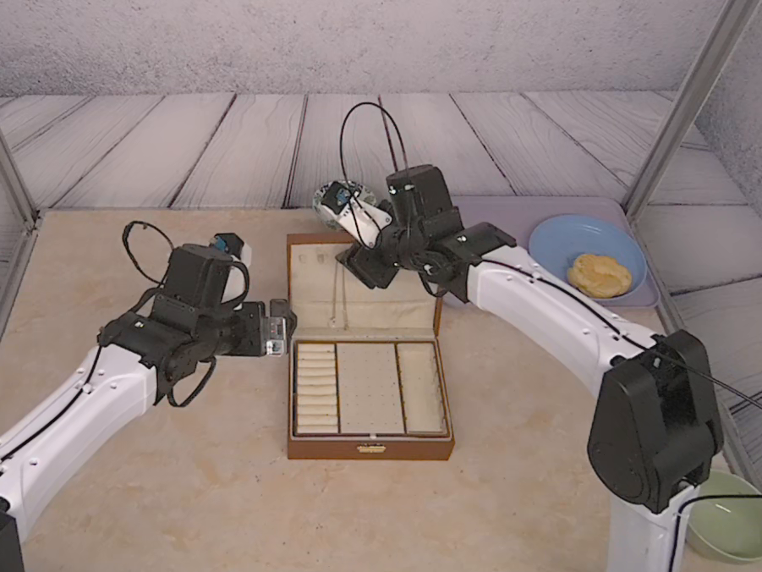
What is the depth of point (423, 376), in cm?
94.8
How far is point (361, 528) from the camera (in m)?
0.85
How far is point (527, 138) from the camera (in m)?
1.14
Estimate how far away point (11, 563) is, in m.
0.43
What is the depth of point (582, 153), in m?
1.17
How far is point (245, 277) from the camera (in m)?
0.68
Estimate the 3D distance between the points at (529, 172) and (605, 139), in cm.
13.8
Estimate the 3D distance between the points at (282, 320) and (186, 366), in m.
0.16
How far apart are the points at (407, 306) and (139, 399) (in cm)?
50.5
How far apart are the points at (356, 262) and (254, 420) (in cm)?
30.6
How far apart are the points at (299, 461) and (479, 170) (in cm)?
63.6
